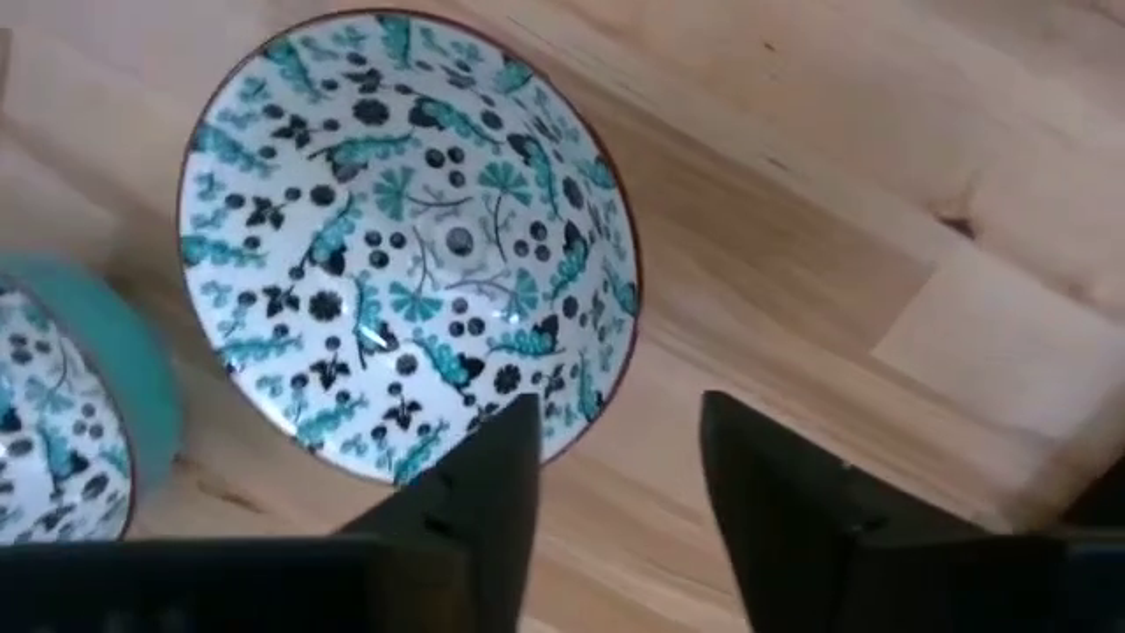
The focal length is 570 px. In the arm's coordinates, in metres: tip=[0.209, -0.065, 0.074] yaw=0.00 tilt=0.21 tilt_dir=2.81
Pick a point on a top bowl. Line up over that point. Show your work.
Top bowl: pixel (408, 243)
Where the gripper would land: (655, 298)
Error right in the image ≈ -0.075 m
Error up in the image ≈ 0.020 m
Image right, in the arm's axes = (cos(yaw), sin(yaw)) = (cos(0.00), sin(0.00)) = (1.000, 0.000)
Image up, in the arm's axes = (-sin(yaw), cos(yaw)) = (0.000, 1.000)
Move = error right * image right + error up * image up = -0.075 * (1.000, 0.000) + 0.020 * (0.000, 1.000) = (-0.075, 0.020) m
Target = tip + move = (0.209, -0.065) + (-0.075, 0.020) = (0.134, -0.045) m
Length of the move = sqrt((-0.075)^2 + 0.020^2) = 0.078 m
Lined up to begin with (within 0.02 m)? 0.078 >= 0.02, so no
